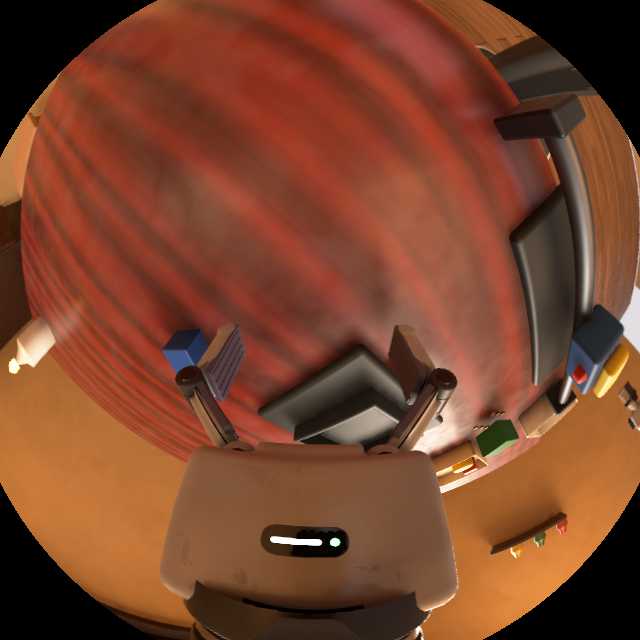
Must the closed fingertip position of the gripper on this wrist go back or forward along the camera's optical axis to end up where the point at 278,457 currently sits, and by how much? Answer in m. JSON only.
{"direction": "back", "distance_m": 0.087}

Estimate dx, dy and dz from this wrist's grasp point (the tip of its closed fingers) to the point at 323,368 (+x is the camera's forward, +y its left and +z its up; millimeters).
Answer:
(35, -5, -26)

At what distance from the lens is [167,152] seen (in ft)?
0.277

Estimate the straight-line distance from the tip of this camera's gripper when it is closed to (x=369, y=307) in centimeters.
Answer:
4.3

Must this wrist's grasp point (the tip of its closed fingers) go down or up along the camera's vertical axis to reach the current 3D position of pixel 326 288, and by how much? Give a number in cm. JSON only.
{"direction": "up", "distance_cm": 3.3}

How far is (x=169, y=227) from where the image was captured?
0.373 feet

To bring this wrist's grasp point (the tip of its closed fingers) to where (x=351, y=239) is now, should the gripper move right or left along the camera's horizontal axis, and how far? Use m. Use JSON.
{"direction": "right", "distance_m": 0.021}

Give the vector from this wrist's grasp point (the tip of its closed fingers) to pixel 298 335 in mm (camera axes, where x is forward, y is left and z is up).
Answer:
(24, 14, 1)

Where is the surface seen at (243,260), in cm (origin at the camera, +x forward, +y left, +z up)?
(12.9, 4.9, 3.8)

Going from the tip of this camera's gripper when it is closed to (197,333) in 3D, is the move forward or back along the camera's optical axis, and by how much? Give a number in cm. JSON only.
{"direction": "forward", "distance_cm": 1.8}

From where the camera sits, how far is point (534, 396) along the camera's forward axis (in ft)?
0.755

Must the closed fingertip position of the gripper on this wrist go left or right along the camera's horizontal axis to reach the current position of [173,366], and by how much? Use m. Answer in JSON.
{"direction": "left", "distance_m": 0.118}

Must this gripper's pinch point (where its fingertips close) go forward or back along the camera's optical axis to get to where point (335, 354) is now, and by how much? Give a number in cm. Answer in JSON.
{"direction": "forward", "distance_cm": 3.4}

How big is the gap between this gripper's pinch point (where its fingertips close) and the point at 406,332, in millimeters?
56

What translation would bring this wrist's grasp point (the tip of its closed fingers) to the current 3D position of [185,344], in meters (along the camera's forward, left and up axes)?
(0.005, 0.099, -0.006)

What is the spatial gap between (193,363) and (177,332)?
1.40 inches

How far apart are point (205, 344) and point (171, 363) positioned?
0.113ft

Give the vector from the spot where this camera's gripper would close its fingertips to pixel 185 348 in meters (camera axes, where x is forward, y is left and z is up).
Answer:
(0.002, 0.097, -0.008)

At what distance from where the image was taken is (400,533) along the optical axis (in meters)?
0.029

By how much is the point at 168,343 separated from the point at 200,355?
0.029 m
